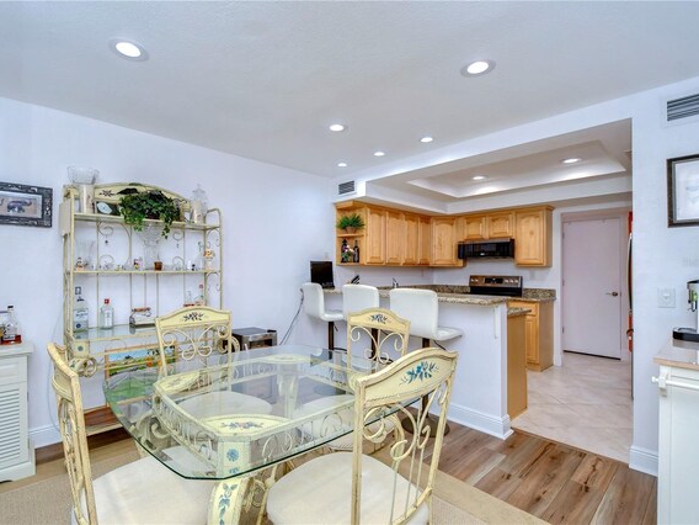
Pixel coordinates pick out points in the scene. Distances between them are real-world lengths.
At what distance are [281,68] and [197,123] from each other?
1.16 metres

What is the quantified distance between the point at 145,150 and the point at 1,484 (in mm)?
2574

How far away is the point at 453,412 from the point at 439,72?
2.73 meters

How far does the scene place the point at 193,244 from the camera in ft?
11.1

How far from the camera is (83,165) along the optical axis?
2.77 m

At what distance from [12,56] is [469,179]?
4661 millimetres

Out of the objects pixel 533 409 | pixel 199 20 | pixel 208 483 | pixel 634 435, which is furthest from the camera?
pixel 533 409

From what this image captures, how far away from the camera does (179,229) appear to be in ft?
10.7

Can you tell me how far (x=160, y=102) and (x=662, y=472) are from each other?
3.59m

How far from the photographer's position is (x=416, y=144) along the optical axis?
3440 mm

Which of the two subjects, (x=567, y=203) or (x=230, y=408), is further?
(x=567, y=203)

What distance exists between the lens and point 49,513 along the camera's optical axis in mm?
1850

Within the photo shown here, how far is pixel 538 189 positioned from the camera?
5054 millimetres

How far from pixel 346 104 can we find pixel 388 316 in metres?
1.54

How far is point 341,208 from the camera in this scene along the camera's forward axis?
4.87 metres

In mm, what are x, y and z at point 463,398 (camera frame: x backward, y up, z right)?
(-3214, -1201, 998)

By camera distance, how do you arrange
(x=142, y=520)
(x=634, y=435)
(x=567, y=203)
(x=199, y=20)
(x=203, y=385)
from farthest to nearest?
(x=567, y=203) > (x=634, y=435) > (x=203, y=385) > (x=199, y=20) > (x=142, y=520)

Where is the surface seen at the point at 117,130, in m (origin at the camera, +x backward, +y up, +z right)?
(-2.93, 1.12, -1.96)

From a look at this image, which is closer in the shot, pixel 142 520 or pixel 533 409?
pixel 142 520

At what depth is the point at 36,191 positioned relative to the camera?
2526 millimetres

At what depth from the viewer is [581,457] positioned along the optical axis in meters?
2.60

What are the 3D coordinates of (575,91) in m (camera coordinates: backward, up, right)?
(-2.45, 1.13, 1.49)
